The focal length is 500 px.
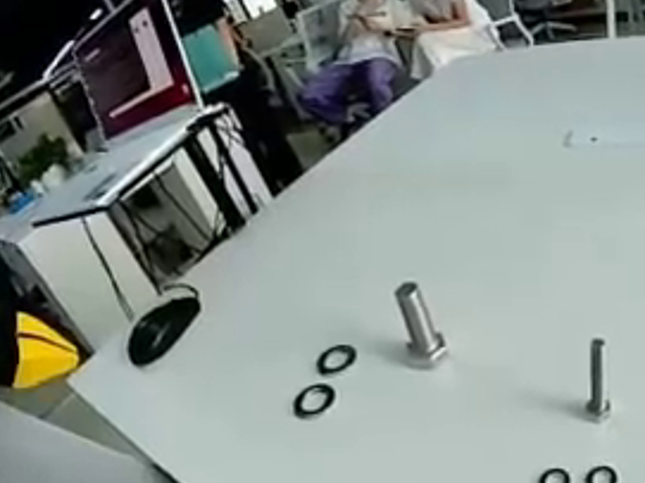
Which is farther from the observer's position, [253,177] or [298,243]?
[253,177]

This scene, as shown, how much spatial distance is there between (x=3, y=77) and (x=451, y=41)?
4.539 metres

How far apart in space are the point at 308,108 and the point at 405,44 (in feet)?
2.325

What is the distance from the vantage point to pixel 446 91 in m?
1.020

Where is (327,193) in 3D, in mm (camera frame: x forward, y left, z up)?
(771, -8, 73)

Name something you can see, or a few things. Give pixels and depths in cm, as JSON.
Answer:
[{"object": "monitor", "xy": [139, 63], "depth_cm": 82.4}]

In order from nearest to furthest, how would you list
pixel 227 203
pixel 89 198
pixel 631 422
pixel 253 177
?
pixel 631 422 < pixel 89 198 < pixel 227 203 < pixel 253 177

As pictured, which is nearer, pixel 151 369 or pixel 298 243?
pixel 151 369

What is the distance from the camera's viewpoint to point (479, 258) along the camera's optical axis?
47.1 cm

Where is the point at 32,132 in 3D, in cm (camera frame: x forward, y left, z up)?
(436.2, 284.8, 118.5)

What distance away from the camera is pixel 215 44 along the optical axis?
6.732 feet

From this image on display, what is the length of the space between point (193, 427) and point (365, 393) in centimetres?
16.0

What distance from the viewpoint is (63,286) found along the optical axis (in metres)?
1.976

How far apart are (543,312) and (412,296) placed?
0.380 feet

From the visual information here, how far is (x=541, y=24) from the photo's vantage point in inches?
160.64

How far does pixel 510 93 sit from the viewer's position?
85.5 centimetres

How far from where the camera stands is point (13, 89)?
4.554m

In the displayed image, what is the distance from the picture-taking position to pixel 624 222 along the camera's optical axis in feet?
1.382
